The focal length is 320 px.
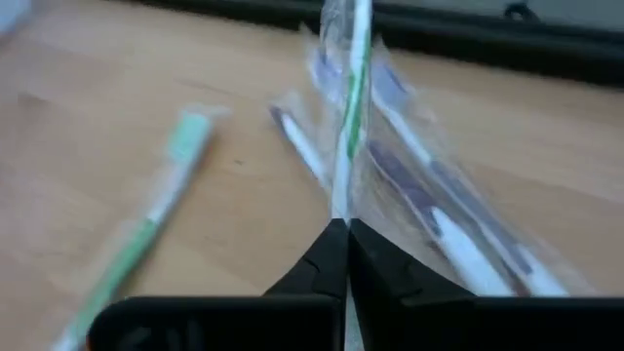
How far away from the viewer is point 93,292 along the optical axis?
0.158 m

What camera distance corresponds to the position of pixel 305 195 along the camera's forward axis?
16.2 cm

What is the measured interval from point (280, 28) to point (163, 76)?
0.299 feet

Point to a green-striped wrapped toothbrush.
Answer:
(350, 89)

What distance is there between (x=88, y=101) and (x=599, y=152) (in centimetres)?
31.3

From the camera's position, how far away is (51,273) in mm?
169

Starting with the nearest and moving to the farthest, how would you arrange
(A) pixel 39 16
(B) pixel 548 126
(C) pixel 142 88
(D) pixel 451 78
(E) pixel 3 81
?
1. (B) pixel 548 126
2. (D) pixel 451 78
3. (C) pixel 142 88
4. (E) pixel 3 81
5. (A) pixel 39 16

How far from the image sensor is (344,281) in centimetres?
6.4

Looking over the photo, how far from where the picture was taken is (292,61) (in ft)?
0.680

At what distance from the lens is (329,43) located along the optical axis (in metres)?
0.204

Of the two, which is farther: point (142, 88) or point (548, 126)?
point (142, 88)

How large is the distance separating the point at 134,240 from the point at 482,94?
202 millimetres

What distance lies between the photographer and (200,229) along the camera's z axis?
0.164 meters

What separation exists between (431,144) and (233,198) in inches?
4.23

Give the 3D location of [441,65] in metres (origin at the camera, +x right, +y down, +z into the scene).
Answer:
(0.075, -0.065, 0.184)

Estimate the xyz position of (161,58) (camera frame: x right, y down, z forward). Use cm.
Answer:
(-11.5, -8.9, 23.6)

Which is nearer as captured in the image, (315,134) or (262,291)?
(262,291)

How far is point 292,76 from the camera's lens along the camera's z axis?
20.1 centimetres
